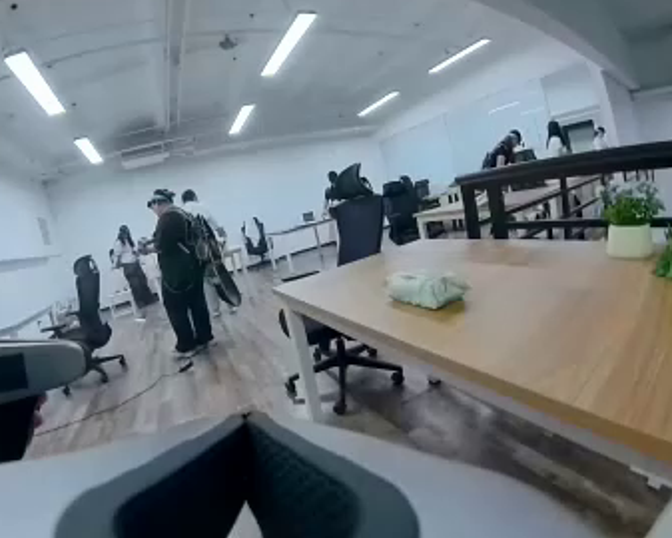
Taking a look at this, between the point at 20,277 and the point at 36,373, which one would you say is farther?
the point at 20,277

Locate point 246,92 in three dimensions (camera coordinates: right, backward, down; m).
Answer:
(-1.417, -4.645, -3.109)

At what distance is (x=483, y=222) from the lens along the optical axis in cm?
153.3

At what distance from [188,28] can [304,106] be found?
3494mm

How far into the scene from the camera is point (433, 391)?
1.58 m

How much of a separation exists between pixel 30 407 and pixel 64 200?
21.582 ft

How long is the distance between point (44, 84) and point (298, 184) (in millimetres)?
4766

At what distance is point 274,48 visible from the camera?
287.4 cm

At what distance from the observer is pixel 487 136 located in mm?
5201

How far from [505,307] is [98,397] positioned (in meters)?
2.74

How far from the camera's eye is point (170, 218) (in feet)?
7.56

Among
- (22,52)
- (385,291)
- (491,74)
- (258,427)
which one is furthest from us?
(491,74)

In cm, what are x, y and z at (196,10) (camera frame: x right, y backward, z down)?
(-131.6, -241.9, -285.0)

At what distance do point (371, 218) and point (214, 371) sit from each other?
5.500ft

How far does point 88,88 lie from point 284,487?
4677 millimetres

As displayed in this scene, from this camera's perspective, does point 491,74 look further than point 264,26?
Yes

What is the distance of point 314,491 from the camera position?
0.228 ft

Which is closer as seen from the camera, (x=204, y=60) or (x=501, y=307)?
(x=501, y=307)

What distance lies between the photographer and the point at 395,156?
6.51m

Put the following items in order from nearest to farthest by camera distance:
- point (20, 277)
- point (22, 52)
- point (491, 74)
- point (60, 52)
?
1. point (22, 52)
2. point (60, 52)
3. point (20, 277)
4. point (491, 74)

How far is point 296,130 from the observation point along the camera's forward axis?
596.8 cm

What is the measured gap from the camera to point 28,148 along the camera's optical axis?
294.4cm

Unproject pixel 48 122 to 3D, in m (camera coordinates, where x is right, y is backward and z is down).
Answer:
(-3.939, -2.760, -2.192)
